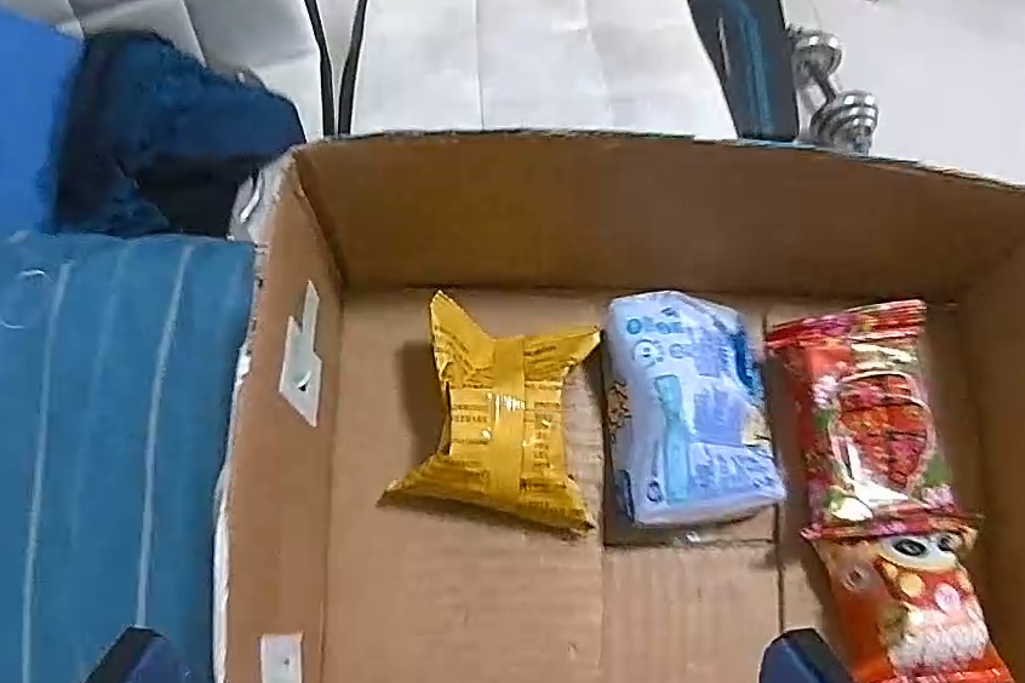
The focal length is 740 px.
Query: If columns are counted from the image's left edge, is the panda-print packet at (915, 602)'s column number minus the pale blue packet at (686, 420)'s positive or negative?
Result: Positive
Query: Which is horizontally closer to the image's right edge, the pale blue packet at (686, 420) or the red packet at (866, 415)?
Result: The red packet
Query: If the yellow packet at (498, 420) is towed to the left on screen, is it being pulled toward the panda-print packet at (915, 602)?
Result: No
